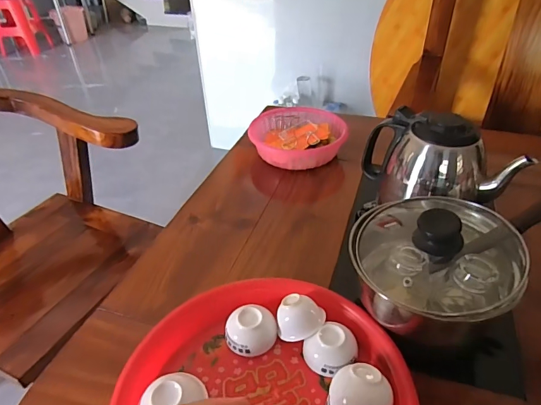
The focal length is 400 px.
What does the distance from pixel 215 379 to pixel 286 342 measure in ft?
0.26

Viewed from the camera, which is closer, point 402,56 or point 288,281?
point 288,281

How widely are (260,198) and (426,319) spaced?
318mm

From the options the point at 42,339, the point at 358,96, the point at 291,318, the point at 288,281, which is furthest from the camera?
the point at 358,96

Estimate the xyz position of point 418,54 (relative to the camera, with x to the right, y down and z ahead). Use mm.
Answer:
(554, -555, 1485)

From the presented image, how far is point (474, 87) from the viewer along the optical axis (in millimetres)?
1460

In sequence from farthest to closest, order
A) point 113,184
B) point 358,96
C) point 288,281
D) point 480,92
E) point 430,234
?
point 113,184, point 358,96, point 480,92, point 288,281, point 430,234

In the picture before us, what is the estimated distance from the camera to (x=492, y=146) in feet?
4.08

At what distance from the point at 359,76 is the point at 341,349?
5.313ft

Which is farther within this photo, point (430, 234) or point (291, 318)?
point (291, 318)

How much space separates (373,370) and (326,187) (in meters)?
0.33

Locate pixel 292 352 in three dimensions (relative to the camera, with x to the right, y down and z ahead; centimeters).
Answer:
(2.3, 15.2, 40.1)

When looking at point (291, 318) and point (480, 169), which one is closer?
point (291, 318)

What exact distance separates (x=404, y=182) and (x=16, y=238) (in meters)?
1.05

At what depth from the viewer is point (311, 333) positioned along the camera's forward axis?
1.282 ft

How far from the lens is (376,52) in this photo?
156.5 cm

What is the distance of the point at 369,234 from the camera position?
488 millimetres

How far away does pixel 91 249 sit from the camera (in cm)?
108.2

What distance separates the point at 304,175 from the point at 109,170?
173.8cm

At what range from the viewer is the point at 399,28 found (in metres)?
1.48

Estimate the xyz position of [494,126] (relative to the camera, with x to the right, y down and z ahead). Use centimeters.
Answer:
(76.2, -25.8, 133.8)

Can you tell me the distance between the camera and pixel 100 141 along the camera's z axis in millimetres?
1013

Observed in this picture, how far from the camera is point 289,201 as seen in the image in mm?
605
